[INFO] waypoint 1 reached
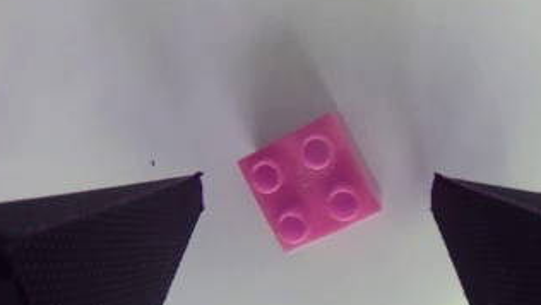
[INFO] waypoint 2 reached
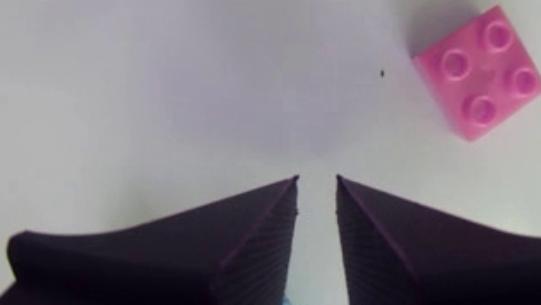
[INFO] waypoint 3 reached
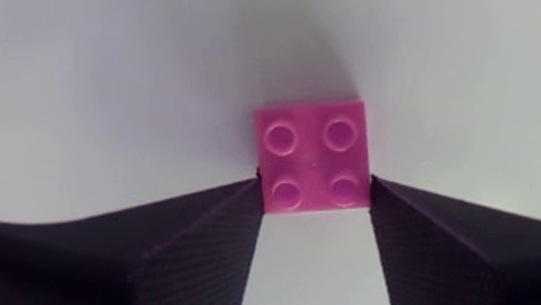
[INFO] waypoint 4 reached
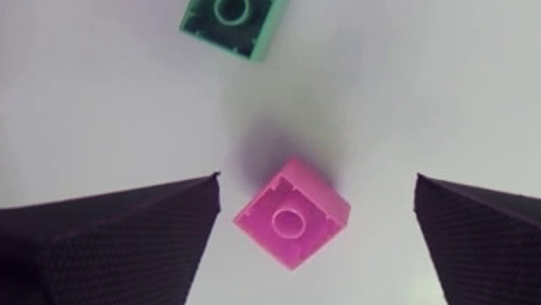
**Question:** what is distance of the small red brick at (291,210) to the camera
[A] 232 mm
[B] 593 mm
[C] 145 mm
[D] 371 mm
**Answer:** [C]

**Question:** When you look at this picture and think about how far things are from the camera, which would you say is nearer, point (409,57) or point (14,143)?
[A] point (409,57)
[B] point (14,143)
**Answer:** [A]

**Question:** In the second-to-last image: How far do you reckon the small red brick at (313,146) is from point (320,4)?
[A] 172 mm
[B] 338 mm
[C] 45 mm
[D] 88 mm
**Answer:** [C]

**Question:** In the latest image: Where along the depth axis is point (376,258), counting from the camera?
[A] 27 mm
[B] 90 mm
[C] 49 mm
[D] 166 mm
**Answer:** [D]

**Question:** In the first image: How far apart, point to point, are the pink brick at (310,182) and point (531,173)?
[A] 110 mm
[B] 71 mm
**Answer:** [B]

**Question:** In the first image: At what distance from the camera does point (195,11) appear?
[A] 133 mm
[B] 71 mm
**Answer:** [A]

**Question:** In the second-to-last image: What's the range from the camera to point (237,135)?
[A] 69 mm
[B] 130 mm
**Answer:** [B]

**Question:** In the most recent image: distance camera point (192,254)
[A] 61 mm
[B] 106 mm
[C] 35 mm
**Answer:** [B]

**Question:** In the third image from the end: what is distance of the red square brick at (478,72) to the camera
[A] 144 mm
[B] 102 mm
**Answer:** [B]

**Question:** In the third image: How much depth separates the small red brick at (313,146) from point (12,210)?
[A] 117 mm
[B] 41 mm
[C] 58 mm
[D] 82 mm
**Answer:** [B]

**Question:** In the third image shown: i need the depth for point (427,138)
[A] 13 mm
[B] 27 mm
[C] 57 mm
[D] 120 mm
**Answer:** [D]

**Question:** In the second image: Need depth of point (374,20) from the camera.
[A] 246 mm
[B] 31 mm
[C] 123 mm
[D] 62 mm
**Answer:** [C]

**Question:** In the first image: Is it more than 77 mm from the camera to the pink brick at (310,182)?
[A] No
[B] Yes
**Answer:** [B]

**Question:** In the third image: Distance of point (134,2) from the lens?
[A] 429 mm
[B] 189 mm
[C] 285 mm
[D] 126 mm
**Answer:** [D]

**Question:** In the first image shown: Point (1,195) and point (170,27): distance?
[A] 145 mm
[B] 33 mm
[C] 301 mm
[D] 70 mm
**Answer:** [A]

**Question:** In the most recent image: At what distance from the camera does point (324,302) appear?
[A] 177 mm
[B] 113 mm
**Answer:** [A]

